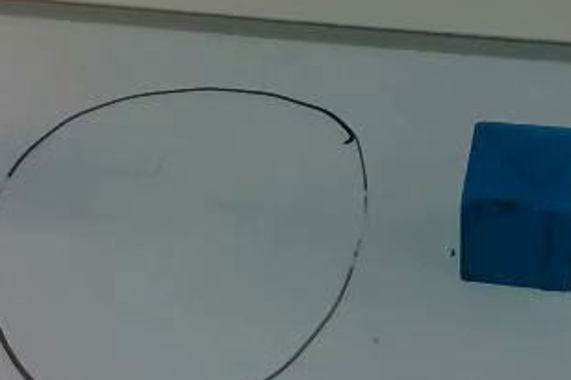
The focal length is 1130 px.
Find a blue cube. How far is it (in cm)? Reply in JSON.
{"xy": [523, 206], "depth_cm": 44.1}
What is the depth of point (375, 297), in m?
0.48
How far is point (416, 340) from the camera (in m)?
0.47
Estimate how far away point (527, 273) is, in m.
0.47
